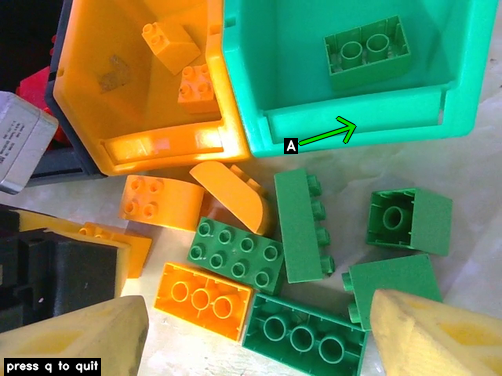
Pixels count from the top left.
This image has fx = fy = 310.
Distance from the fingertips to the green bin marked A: 0.12m.
